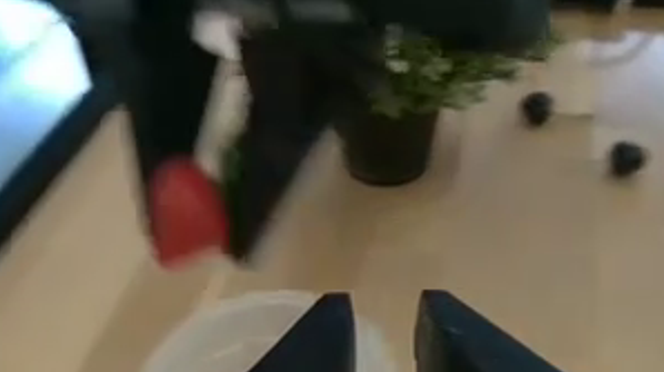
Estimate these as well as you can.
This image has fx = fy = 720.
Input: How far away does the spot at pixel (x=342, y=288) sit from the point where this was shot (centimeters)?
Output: The depth is 43.8 centimeters.
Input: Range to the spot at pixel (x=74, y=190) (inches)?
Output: The spot at pixel (x=74, y=190) sits about 20.5 inches away.
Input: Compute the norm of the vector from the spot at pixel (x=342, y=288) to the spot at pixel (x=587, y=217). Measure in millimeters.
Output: They're about 171 millimeters apart.
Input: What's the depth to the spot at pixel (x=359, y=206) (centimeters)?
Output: I'd estimate 49.4 centimeters.
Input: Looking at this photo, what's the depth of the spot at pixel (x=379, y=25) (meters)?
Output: Roughly 0.213 meters.
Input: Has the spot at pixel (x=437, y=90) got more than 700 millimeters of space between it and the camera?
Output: No
